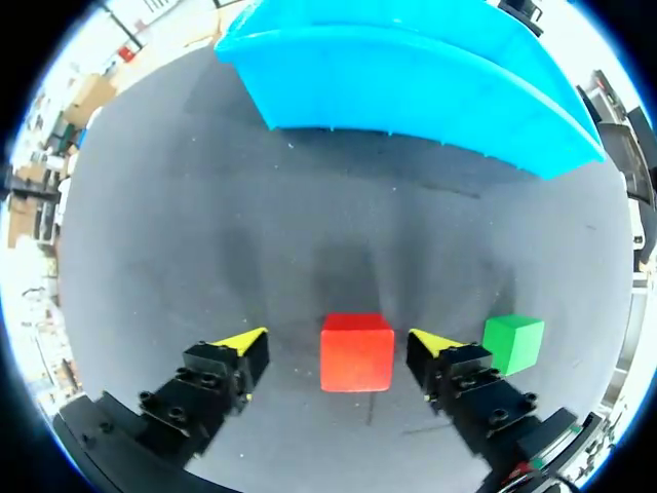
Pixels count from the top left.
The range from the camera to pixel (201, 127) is 11.4 cm.
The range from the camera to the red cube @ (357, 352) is 7.9 cm.
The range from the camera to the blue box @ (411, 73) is 6.1 cm.
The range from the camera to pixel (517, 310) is 10.9 cm.
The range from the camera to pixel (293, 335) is 10.8 cm.
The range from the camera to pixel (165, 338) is 10.6 cm.
